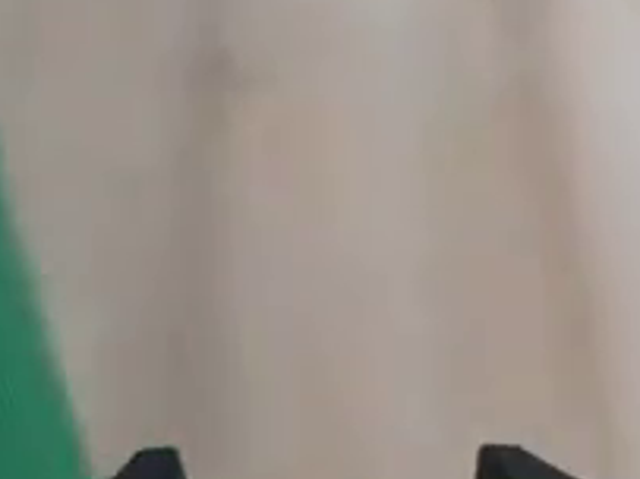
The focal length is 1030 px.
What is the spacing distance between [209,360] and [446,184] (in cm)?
9.5

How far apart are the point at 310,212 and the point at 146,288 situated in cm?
5.3

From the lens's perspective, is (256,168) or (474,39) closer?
(256,168)

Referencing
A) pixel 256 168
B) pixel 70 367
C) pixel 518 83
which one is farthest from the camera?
pixel 518 83

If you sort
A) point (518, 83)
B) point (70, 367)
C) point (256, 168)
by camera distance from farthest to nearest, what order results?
point (518, 83)
point (256, 168)
point (70, 367)

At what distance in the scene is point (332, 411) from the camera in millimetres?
245

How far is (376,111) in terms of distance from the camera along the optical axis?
296 mm

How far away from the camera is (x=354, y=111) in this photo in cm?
29.2

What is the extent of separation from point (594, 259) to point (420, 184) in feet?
0.20

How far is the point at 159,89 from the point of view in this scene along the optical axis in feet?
0.87

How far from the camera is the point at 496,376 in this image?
0.27 m

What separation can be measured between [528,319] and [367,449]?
68 millimetres

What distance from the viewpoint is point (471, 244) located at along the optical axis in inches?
11.40

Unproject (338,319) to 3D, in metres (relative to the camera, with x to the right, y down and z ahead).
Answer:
(0.004, 0.020, 0.258)

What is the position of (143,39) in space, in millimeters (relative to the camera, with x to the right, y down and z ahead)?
(-47, -52, 271)

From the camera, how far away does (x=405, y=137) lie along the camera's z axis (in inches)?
11.68

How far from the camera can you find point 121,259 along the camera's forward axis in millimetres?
238

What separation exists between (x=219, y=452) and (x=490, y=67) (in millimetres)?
159

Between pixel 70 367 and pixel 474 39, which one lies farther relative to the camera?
pixel 474 39

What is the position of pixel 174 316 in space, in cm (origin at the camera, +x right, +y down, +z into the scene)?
(-3.4, 1.8, 23.7)

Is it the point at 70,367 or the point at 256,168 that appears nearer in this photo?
the point at 70,367

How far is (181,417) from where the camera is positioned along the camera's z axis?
0.23 metres

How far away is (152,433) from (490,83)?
0.16 metres
